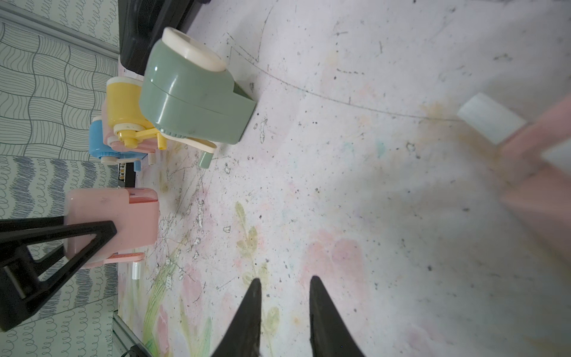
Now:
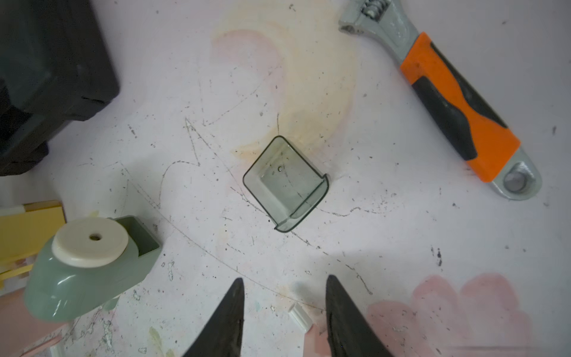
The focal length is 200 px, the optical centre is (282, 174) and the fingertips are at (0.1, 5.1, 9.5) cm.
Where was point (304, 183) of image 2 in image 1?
out of view
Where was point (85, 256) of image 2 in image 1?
[195, 49]
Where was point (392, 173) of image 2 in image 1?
out of view
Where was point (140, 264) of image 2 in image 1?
[236, 104]
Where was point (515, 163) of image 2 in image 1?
out of view
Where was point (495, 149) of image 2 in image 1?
out of view
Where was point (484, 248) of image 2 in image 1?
out of view
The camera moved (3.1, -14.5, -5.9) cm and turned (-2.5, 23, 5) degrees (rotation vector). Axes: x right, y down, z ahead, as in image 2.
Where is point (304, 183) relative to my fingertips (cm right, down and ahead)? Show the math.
Match in image 1: out of view, so can't triangulate
Depth by eye ~ 17.8 cm
Right of the camera = (x - centre x) * depth / focal length = (304 - 282) * 17.8 / 200 = 2.0 cm
Down from the camera = (y - centre y) * depth / focal length = (183 - 174) * 17.8 / 200 = 0.8 cm
Offset = (right, down, depth) - fingertips = (2.0, 0.8, 17.8) - (0.1, 5.1, 9.5) = (1.9, -4.3, 8.3) cm
Would closing now pinch that exact spot? no
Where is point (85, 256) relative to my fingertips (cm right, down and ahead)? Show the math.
Match in image 1: (195, 49)
Lens distortion: small
Without the rotation = (195, 49) rotated by (2.5, -23, -5) degrees = (47, 4)
Disparity in y = 4 - 256 = -252 px
Pixels from centre = 4 - 174 = -170 px
Depth = (focal length * move down - pixels from centre * move ahead) / disparity = (200 * (-14.5) - (-170) * (-5.9)) / (-252) = (-2900 - 1003) / (-252) = -3903 / (-252) = 15.5 cm
Right of the camera ~ -15.4 cm
Down from the camera ~ 6.0 cm
Offset = (right, down, depth) - fingertips = (-15.4, 6.0, 15.5) - (0.1, 5.1, 9.5) = (-15.5, 0.9, 6.0) cm
Would closing now pinch that exact spot? no
